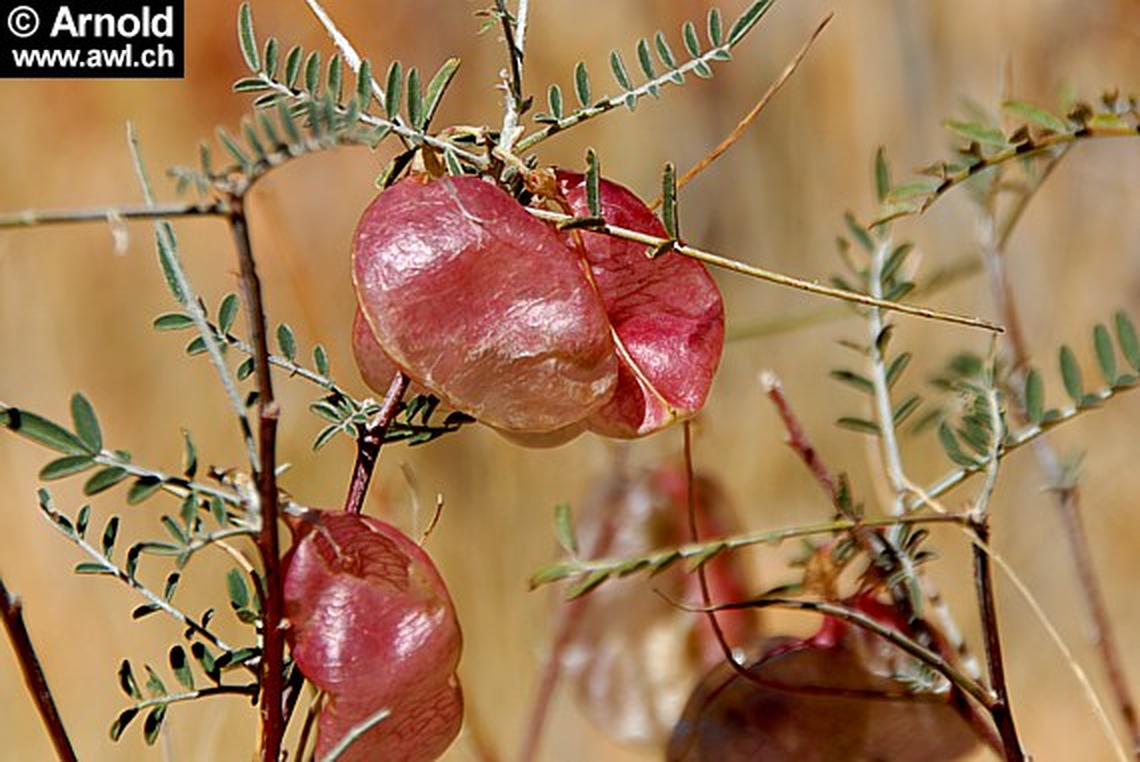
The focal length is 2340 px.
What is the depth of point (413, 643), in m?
0.340
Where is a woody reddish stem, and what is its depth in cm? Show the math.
Location: (375, 443)
Endpoints: (347, 511), (401, 371)
Size in the image = √((401 − 347)² + (511 − 371)²) = 150 px
Real size ≈ 2.3 cm
Distance = focal length × real size ÷ size in the image = 2340 × 2.3 ÷ 150 = 35.9 cm
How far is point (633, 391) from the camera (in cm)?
35.6
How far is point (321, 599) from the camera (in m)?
0.337
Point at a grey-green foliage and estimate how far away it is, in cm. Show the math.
Location: (319, 375)
Endpoints: (163, 315), (455, 431)
Size in the image = √((455 − 163)² + (431 − 315)²) = 314 px
Real size ≈ 5.0 cm
Distance = focal length × real size ÷ size in the image = 2340 × 5.0 ÷ 314 = 37.3 cm
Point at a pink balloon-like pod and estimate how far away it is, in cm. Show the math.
Location: (533, 311)
Endpoints: (353, 259), (717, 363)
Size in the image = √((717 − 353)² + (363 − 259)²) = 379 px
Real size ≈ 5.6 cm
Distance = focal length × real size ÷ size in the image = 2340 × 5.6 ÷ 379 = 34.6 cm
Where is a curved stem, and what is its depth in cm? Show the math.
Location: (759, 271)
Endpoints: (531, 211), (999, 331)
Size in the image = √((999 − 531)² + (331 − 211)²) = 483 px
Real size ≈ 7.2 cm
Distance = focal length × real size ÷ size in the image = 2340 × 7.2 ÷ 483 = 34.9 cm
